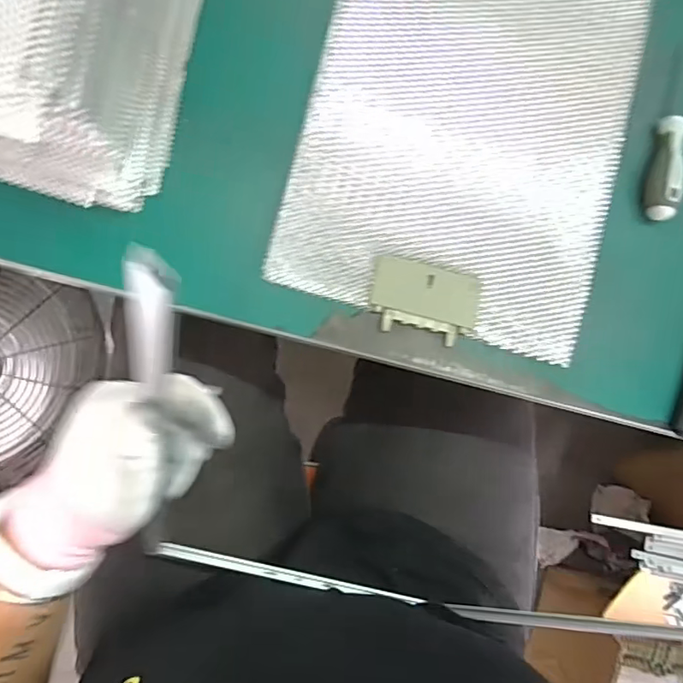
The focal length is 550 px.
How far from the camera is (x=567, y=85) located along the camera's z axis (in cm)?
46.4

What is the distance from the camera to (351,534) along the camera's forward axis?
0.51 metres

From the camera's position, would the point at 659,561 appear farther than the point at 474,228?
Yes

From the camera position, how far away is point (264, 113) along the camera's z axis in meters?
0.55

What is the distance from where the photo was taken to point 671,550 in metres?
0.67

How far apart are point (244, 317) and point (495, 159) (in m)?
0.29

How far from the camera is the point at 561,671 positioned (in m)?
0.83

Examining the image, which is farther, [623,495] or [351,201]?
[623,495]

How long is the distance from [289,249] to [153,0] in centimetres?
17.4

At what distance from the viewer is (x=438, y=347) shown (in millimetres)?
427

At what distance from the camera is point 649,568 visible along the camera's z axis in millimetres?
656

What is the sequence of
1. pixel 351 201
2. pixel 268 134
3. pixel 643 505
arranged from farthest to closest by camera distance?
pixel 643 505, pixel 268 134, pixel 351 201

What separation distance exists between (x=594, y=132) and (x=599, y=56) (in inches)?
2.66

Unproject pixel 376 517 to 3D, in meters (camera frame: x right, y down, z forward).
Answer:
(0.035, 0.174, 0.526)

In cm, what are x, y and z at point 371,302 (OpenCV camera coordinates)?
(2.4, -2.9, 42.3)

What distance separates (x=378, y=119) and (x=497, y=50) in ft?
0.40

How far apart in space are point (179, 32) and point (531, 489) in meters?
0.54

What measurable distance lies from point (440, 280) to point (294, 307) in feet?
0.70

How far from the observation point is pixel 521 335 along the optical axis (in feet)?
1.42

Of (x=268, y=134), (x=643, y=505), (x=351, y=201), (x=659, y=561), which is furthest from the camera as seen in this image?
(x=643, y=505)

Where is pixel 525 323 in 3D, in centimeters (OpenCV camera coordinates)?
(14.8, -1.3, 43.5)

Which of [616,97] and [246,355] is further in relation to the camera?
[246,355]

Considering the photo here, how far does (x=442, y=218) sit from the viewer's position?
1.427 feet
